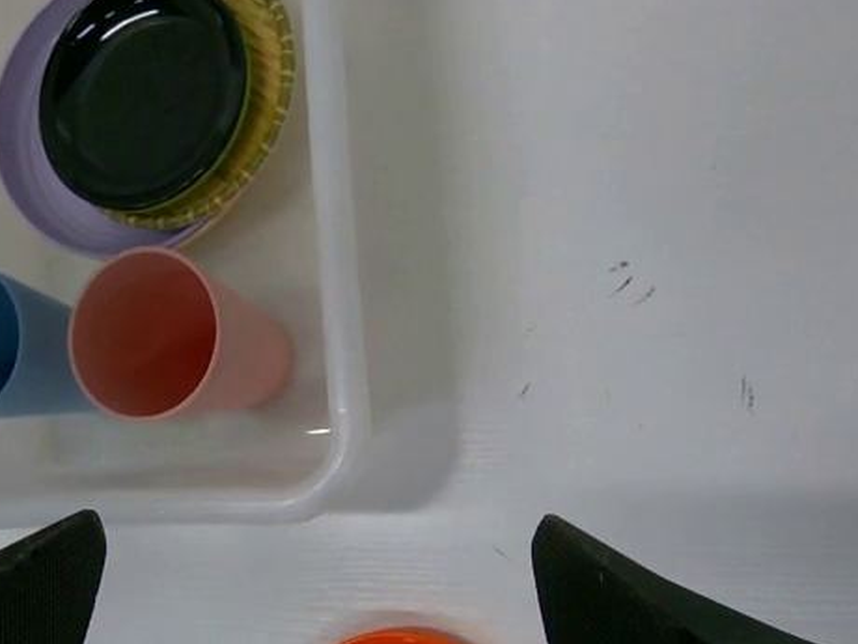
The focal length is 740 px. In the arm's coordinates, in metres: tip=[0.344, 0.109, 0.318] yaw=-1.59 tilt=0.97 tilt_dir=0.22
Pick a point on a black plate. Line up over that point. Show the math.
Black plate: at (148, 70)
Where the gripper would land: (504, 492)
Error right in the picture ≈ -0.207 m
Error up in the picture ≈ 0.263 m
Picture right, in the arm's axes = (cos(yaw), sin(yaw)) = (cos(-1.59), sin(-1.59)) = (-0.019, -1.000)
Picture up, in the arm's axes = (-sin(yaw), cos(yaw)) = (1.000, -0.019)
Move = error right × picture right + error up × picture up = -0.207 × (-0.019, -1.000) + 0.263 × (1.000, -0.019) = (0.267, 0.202) m
New position = tip + move = (0.344, 0.109) + (0.267, 0.202) = (0.611, 0.311) m
Length of the move = √(0.267² + 0.202²) = 0.335 m
Lined up already (within 0.02 m)? 0.335 ≥ 0.02, so no
